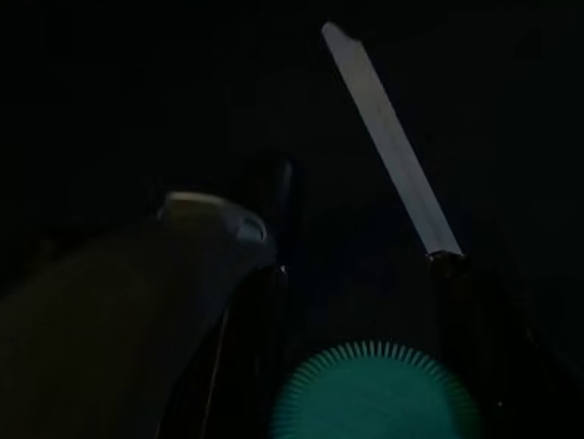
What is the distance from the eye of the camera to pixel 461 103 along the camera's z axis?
0.58 m

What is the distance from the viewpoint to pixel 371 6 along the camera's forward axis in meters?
0.58

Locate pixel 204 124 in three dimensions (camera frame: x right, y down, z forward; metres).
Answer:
(-0.090, -0.099, 0.608)

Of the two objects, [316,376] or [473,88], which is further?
[473,88]

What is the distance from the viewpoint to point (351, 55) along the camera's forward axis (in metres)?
0.59

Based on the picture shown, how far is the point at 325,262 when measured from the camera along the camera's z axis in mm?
612

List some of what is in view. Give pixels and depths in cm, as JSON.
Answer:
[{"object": "bottle", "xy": [377, 436], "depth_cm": 7.3}]

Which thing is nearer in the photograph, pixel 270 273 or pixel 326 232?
pixel 270 273

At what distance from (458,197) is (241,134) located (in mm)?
229

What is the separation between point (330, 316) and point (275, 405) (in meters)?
0.55

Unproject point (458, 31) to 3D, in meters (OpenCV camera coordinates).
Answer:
(0.166, -0.188, 0.575)

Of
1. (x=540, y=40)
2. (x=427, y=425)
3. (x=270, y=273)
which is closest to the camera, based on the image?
(x=427, y=425)

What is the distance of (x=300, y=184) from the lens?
607 mm

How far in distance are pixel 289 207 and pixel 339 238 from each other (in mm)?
63

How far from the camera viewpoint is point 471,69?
22.78 inches

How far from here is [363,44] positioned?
585mm

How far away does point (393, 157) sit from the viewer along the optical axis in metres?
0.59
